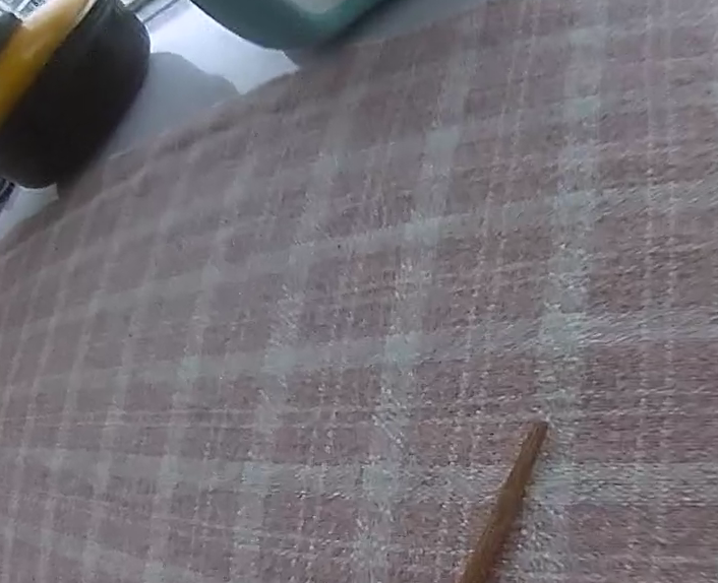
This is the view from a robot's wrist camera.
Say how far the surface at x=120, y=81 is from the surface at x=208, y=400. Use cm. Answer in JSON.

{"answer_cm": 29.2}

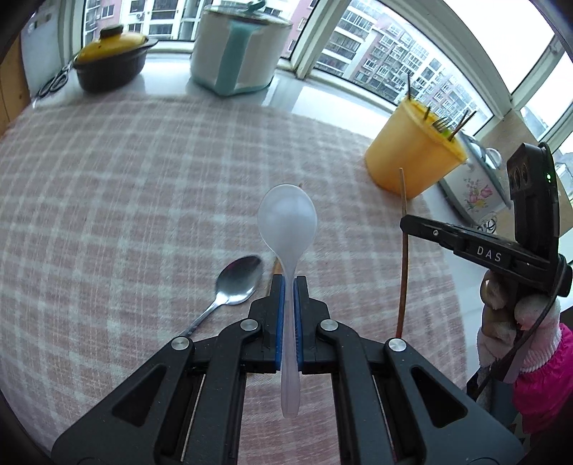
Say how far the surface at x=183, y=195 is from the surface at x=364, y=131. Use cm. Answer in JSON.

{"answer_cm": 40.4}

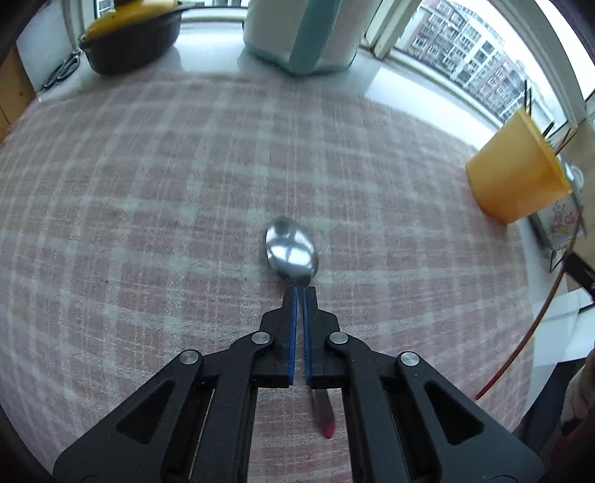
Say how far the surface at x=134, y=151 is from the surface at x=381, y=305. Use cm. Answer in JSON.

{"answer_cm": 23.9}

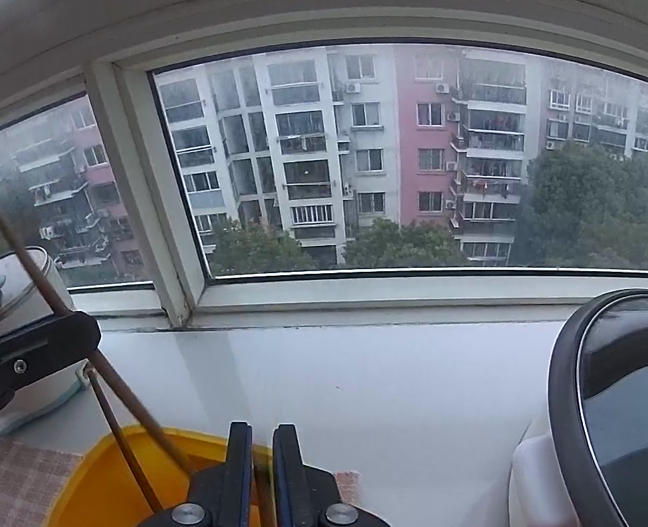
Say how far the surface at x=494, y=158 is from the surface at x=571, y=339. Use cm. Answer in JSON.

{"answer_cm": 26.3}

